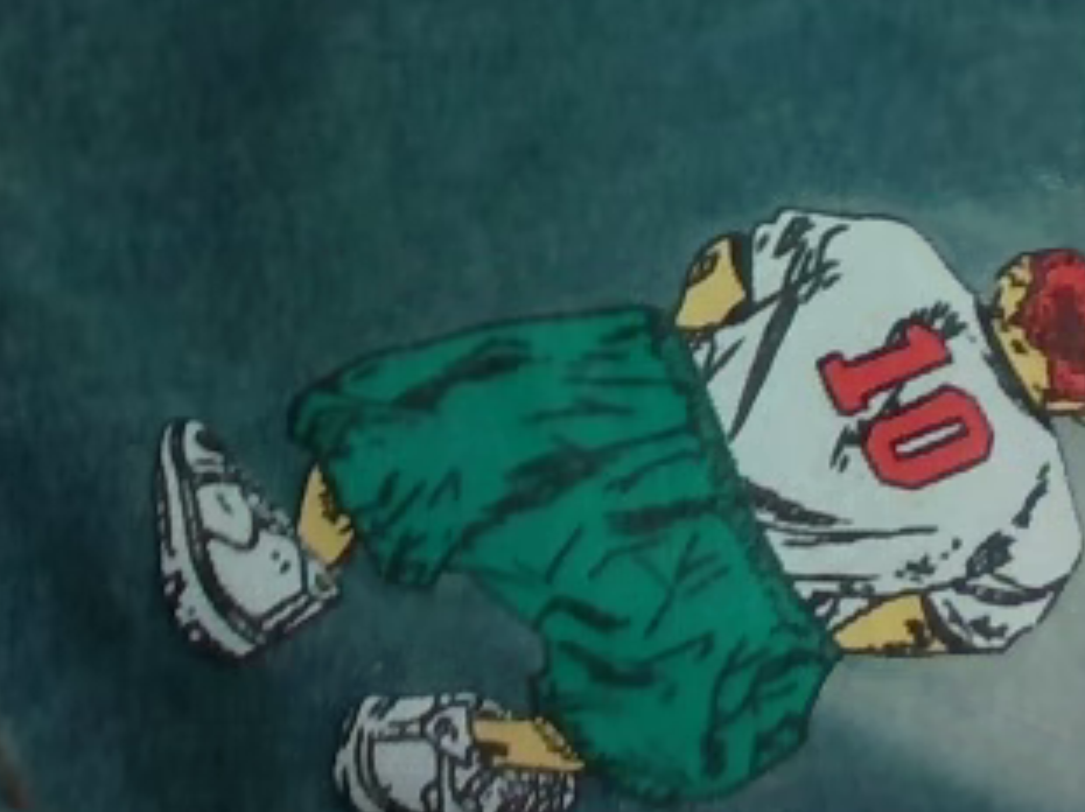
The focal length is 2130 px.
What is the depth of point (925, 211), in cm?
28.1
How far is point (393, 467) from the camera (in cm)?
22.2
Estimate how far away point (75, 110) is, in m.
0.222
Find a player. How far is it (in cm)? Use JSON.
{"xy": [782, 474], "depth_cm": 25.0}
